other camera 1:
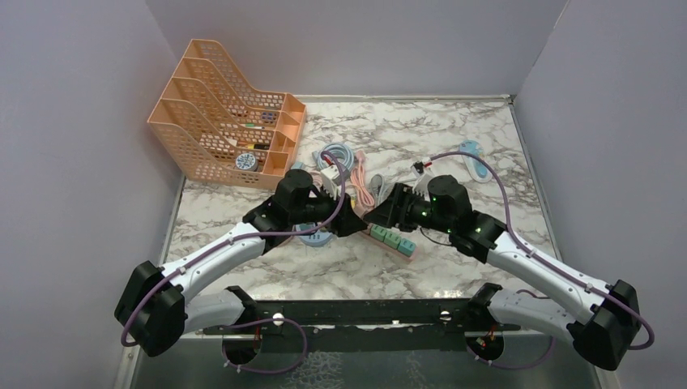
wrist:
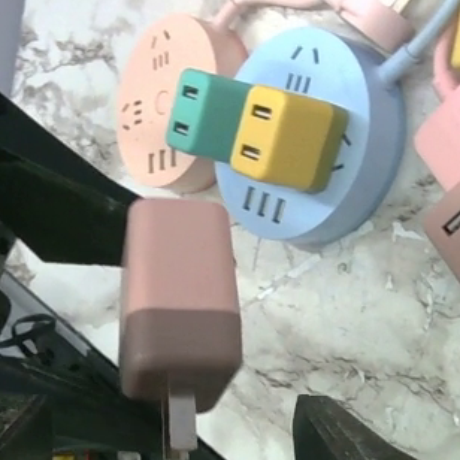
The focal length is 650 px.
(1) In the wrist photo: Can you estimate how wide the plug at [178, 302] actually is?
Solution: approx. 1.1 inches
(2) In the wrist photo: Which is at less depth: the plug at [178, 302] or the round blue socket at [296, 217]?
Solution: the plug
